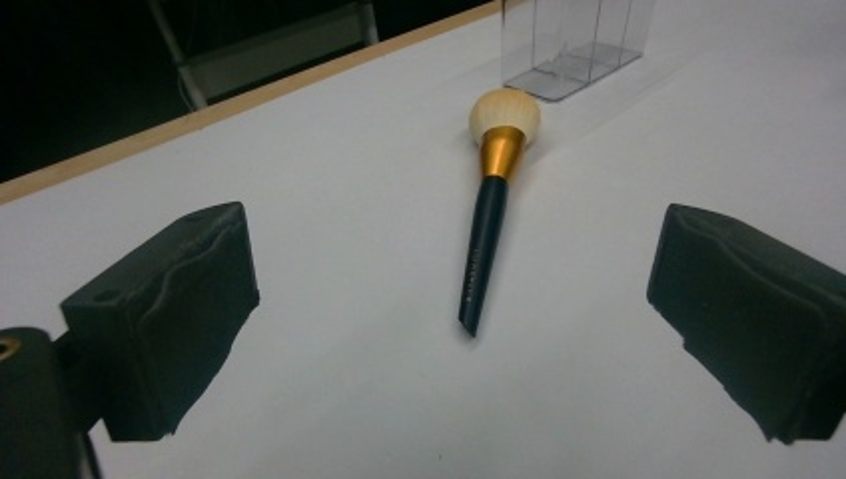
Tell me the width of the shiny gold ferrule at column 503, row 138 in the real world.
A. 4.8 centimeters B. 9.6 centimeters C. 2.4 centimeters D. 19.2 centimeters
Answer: C. 2.4 centimeters
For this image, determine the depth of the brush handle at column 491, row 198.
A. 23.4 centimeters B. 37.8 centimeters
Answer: A. 23.4 centimeters
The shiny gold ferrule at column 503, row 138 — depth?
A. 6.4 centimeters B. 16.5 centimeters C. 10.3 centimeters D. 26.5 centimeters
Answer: D. 26.5 centimeters
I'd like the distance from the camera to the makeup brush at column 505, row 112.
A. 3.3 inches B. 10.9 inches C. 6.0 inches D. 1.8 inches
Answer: B. 10.9 inches
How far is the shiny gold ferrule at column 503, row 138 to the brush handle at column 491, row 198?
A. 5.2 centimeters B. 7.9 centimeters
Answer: A. 5.2 centimeters
